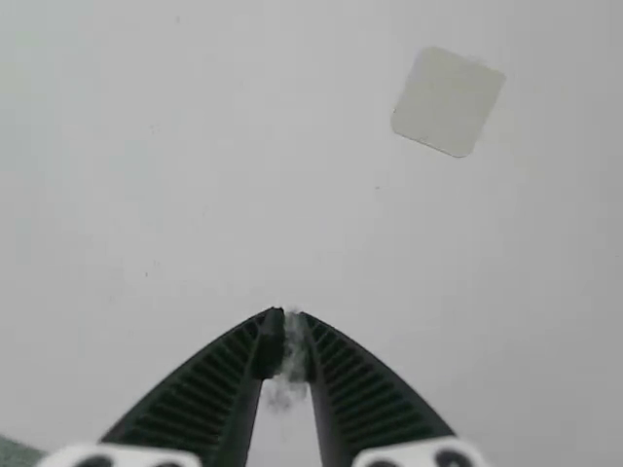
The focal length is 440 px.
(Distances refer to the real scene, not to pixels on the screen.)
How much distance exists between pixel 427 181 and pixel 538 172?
75mm

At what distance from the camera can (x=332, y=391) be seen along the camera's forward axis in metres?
0.098

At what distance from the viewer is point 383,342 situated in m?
0.329

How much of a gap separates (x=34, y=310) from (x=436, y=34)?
0.367 metres

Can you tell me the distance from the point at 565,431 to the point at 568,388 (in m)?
0.034

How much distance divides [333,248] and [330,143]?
0.075 metres

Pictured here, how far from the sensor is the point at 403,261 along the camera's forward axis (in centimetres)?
32.1

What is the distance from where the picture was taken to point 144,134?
31.8cm

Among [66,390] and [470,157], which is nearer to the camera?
[470,157]

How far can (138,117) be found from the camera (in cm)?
31.7

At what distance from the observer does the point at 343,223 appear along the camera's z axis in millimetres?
316

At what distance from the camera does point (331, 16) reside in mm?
296

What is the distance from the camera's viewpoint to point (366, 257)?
0.320 metres

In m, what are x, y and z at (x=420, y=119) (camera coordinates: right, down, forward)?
(0.070, -0.082, 0.311)

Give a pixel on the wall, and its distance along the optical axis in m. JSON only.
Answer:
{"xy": [194, 146], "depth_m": 0.316}

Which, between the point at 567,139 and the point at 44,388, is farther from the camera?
the point at 44,388

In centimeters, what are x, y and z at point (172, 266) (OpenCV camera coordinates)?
(-11.2, 2.4, 33.3)
